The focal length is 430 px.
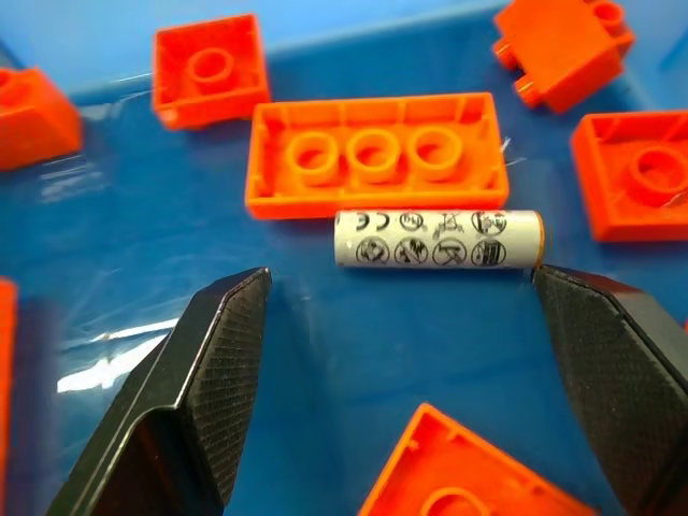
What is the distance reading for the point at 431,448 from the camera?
9.0 centimetres

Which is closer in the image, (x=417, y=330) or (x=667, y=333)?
(x=667, y=333)

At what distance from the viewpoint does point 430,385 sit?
10.0 centimetres

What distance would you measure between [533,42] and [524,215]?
5.3 centimetres

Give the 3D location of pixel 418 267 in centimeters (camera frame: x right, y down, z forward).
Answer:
(2.0, 0.2, 10.6)

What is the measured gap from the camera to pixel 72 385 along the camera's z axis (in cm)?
10.4

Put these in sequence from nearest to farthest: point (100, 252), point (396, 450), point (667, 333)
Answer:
1. point (667, 333)
2. point (396, 450)
3. point (100, 252)

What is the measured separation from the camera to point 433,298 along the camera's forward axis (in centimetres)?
10.9

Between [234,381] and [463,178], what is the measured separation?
76mm

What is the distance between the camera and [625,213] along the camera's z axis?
0.10 metres

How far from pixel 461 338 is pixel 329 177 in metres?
0.05

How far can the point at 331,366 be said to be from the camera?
0.10 metres

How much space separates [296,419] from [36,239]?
3.61 inches

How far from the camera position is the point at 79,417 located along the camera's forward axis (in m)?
0.10

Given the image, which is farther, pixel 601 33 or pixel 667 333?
pixel 601 33

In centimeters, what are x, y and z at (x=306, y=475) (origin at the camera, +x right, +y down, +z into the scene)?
(-0.7, 4.8, 9.3)

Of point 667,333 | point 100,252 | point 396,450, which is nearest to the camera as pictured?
point 667,333

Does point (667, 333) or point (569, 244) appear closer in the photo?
point (667, 333)

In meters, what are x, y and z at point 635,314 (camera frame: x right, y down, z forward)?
(0.049, 0.009, 0.069)

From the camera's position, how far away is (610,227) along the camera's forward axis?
10.1 centimetres

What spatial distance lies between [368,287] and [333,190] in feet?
0.09

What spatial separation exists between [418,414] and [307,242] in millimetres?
53

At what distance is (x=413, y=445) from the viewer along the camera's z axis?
0.09 metres
